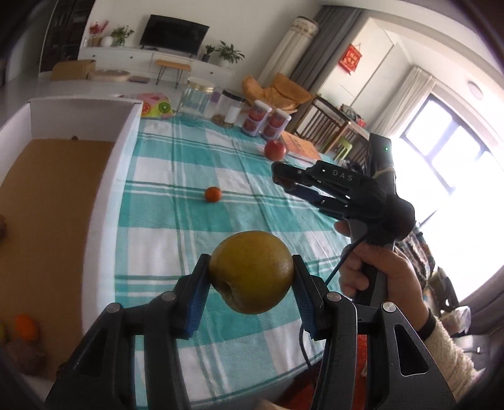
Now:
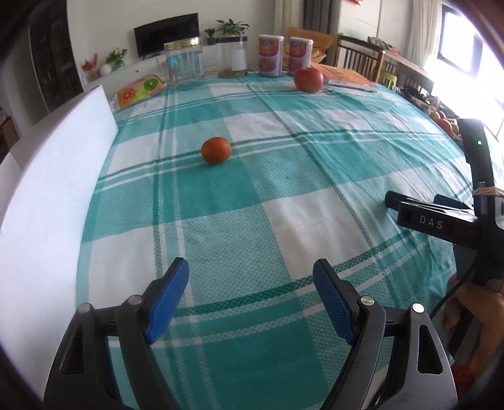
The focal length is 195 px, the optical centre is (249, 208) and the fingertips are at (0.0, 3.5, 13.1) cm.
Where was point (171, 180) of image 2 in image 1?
[184, 204]
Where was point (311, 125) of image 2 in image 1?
[266, 190]
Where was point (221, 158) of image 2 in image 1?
[215, 200]
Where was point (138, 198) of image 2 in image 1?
[164, 209]
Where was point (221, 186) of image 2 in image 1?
[214, 217]
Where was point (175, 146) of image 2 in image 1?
[184, 179]
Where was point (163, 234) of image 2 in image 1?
[183, 235]
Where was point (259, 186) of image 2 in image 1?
[233, 223]
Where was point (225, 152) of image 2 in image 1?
[219, 198]
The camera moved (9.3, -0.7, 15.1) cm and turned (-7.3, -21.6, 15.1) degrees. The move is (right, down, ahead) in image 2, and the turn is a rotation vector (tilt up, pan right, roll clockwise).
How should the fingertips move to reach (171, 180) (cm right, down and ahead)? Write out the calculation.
Same point in image 1: (184, 204)
Lens distortion: small
Without the rotation = (184, 204) rotated by (7.3, 21.6, -15.1) degrees = (257, 187)
Shift in x = 257 - 171 = 86 px
Pixels from centre = 257 - 249 = 8 px
Depth = (focal length × move right - pixels from centre × move ahead) / shift = (195 × 9.3 - 8 × 15.1) / 86 = (1813.5 - 120.8) / 86 = 1692.7 / 86 = 19.7 cm
Right of the camera ≈ -8.4 cm
Down from the camera ≈ -3.1 cm
From the fingertips = (right, down, depth) - fingertips = (-8.4, -3.1, 19.7) - (0.0, 3.5, 13.1) = (-8.4, -6.6, 6.6) cm
Between the fingers? no
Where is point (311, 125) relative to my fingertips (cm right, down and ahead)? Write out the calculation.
Same point in image 1: (266, 190)
Lens distortion: too large to triangulate
Estimated depth ≈ 26.2 cm
Right of the camera ≈ 9.2 cm
Down from the camera ≈ -12.4 cm
From the fingertips = (right, down, depth) - fingertips = (9.2, -12.4, 26.2) - (0.0, 3.5, 13.1) = (9.2, -15.9, 13.1) cm
Between the fingers? no
